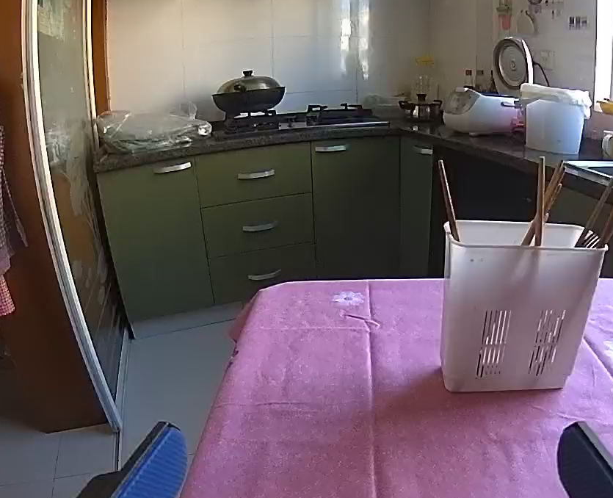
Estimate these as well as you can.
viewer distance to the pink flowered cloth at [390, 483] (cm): 31.4
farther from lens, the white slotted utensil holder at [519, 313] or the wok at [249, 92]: wok
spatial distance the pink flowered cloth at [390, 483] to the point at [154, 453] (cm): 27.8
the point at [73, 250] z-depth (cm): 130.1
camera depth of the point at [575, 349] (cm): 37.0
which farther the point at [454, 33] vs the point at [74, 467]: point at [454, 33]
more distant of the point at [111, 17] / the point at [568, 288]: point at [111, 17]
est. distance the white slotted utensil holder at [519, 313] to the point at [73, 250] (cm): 132.3
